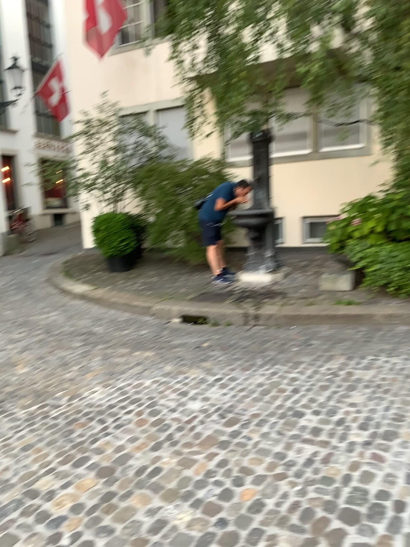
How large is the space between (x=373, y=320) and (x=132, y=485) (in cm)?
335

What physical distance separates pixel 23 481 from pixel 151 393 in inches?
44.7

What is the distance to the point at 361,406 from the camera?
3002mm

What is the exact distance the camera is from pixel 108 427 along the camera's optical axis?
2.94 m

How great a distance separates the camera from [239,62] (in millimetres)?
4371

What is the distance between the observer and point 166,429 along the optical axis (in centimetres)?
288

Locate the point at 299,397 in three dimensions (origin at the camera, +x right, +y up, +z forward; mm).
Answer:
(652, -878, 3189)

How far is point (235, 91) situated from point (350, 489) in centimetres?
397

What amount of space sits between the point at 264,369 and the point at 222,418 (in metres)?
0.87

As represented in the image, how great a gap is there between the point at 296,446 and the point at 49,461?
1.42 m

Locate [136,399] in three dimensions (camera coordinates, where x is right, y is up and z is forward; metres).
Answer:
(-0.50, -0.93, 3.31)

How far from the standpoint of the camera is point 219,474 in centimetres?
239

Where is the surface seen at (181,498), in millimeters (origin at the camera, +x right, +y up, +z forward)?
(-119, -1105, 2229)

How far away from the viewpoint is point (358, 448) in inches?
99.1

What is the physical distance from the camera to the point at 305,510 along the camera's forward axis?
6.82 feet

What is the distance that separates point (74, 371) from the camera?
3.89 metres

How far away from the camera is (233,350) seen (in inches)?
169
